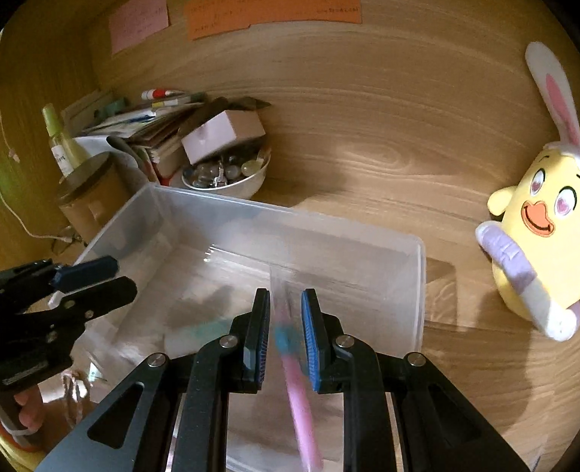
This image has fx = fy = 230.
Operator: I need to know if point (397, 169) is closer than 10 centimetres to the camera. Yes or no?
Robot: no
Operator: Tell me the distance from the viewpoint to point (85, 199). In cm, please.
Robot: 17.2 centimetres
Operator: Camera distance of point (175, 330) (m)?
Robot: 0.184 metres
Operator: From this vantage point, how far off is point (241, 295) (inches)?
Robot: 8.1 inches
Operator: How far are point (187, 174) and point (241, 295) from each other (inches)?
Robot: 6.3 inches
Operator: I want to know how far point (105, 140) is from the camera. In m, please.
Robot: 0.169 metres
